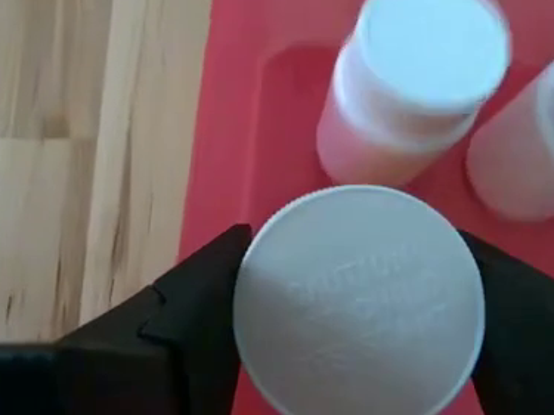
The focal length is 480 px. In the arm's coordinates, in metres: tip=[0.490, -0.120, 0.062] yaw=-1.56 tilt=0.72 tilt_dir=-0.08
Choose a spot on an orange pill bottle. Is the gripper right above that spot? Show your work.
Orange pill bottle: pixel (361, 304)
Spot straight below the gripper: (356, 254)
Error right in the image ~ -0.004 m
Error up in the image ~ -0.014 m
Image right, in the arm's axes = (cos(yaw), sin(yaw)) = (cos(-1.56), sin(-1.56)) = (0.011, -1.000)
Image up, in the arm's axes = (-sin(yaw), cos(yaw)) = (1.000, 0.011)
Move = error right * image right + error up * image up = -0.004 * (0.011, -1.000) + (-0.014) * (1.000, 0.011) = (-0.014, 0.004) m
Goal = tip + move = (0.490, -0.120) + (-0.014, 0.004) = (0.476, -0.116) m
Distance to move = sqrt((-0.014)**2 + 0.004**2) = 0.015 m
Lined up (within 0.02 m)? 0.015 < 0.02, so yes
